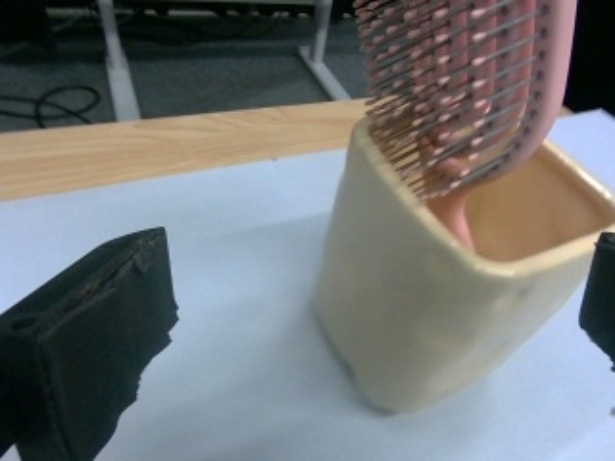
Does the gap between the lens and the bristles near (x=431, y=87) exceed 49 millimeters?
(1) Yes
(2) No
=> 1
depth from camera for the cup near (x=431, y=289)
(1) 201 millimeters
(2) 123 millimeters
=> 2
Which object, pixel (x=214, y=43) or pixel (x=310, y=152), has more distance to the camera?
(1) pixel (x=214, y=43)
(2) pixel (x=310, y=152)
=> 1
